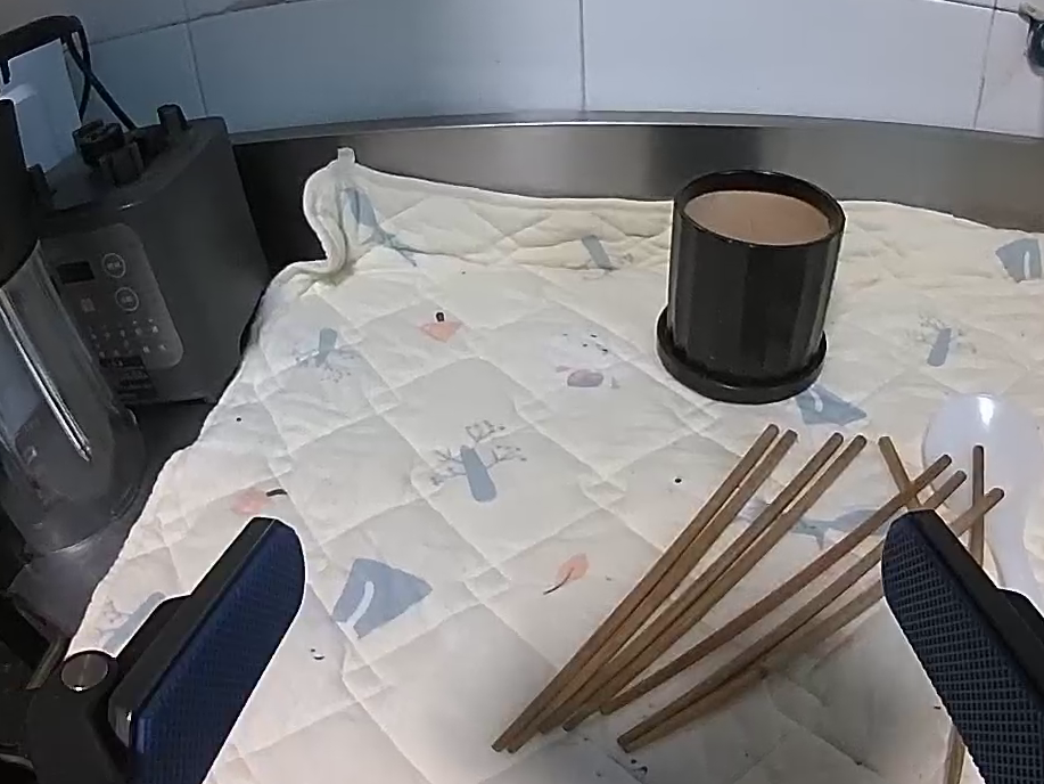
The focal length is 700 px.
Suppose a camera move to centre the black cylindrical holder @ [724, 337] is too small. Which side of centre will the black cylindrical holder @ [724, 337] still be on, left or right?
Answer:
Right
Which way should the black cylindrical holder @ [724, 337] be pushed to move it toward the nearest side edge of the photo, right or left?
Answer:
Right
